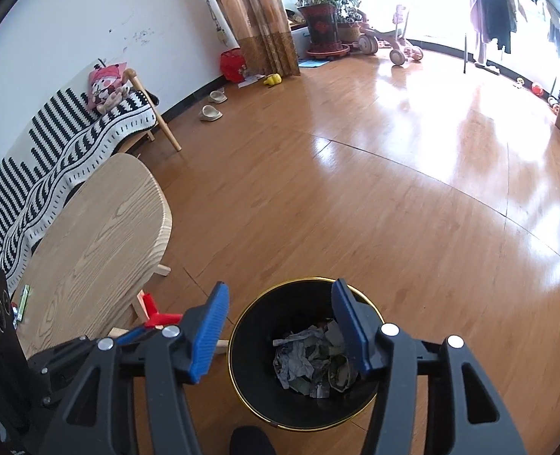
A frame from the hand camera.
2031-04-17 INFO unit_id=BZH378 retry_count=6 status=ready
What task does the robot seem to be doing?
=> Putting trash in a bin
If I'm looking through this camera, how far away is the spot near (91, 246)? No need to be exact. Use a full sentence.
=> The camera sees the spot near (91, 246) at a depth of 0.28 meters.
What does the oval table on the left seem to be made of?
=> It seems to be made of light wood.
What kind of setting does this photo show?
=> It shows a room in a home with a shiny brown floor.
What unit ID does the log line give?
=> BZH378
